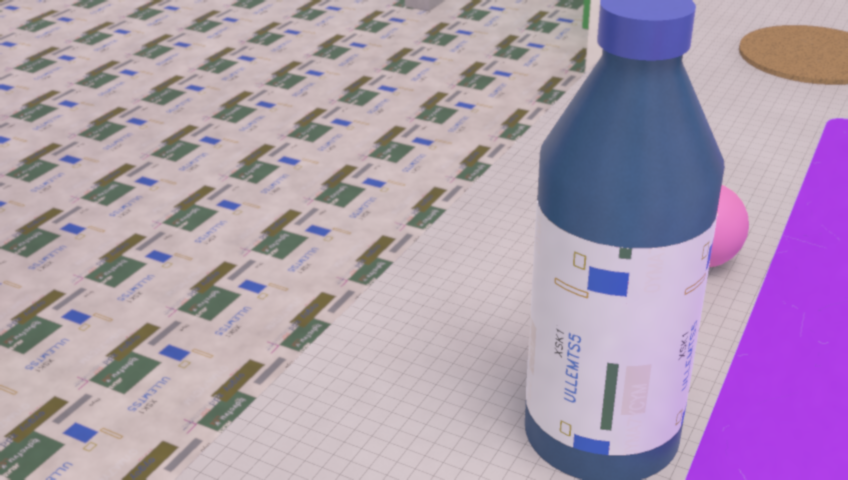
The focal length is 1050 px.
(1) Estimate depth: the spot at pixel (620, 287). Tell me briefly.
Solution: Close to 35.5 centimeters.
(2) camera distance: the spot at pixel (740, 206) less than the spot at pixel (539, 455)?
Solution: no
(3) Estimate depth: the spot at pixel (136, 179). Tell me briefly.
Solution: Somewhere near 250.2 centimeters.
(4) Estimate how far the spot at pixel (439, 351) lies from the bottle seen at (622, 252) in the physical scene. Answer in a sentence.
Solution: I get 14.6 centimeters.
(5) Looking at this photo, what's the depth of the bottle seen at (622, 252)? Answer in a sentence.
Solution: It's roughly 34.7 centimeters from the lens.
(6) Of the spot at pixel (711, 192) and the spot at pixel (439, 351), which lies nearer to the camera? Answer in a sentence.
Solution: That would be the spot at pixel (711, 192).
